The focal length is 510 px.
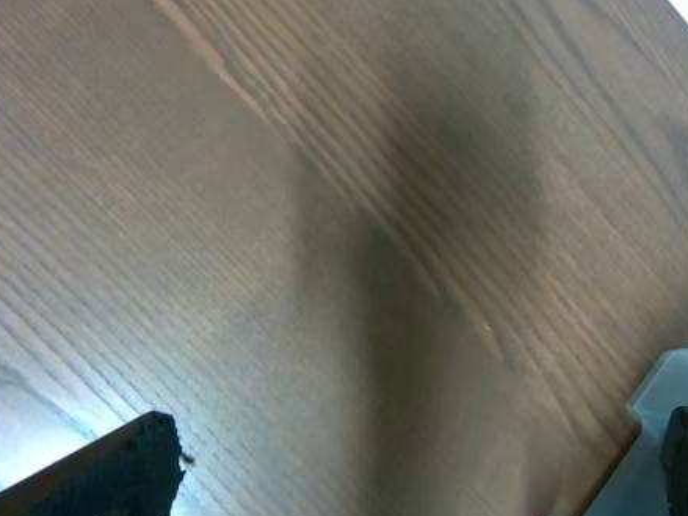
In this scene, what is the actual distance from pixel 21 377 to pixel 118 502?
0.230m

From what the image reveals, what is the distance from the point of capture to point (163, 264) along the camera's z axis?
0.298 m

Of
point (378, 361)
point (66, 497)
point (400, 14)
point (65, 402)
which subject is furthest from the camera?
point (400, 14)

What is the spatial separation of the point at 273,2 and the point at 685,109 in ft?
1.124

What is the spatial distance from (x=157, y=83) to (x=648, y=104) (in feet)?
1.204

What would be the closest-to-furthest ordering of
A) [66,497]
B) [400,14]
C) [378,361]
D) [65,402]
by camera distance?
[66,497] < [65,402] < [378,361] < [400,14]

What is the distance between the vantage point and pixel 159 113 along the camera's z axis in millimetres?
309

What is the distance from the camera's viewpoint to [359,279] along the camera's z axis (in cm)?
31.9

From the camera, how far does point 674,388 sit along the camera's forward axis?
0.348m

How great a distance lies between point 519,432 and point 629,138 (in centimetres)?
24.5

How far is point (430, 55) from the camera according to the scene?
35.2 centimetres

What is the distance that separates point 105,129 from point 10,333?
0.118 m

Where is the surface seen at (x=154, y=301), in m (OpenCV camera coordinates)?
(-0.102, 0.024, 0.294)

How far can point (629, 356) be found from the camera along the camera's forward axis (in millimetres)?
352

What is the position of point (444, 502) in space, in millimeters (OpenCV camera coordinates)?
(63, 152, 310)

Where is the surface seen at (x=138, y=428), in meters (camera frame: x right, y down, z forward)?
(-0.034, 0.029, 0.091)

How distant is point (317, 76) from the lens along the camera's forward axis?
33.3cm

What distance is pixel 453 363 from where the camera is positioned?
12.75 inches

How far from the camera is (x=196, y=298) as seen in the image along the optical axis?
299 millimetres

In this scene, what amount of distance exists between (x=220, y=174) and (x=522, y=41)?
0.802ft

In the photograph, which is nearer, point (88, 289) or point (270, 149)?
point (88, 289)

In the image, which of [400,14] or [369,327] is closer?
[369,327]

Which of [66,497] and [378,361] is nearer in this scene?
[66,497]
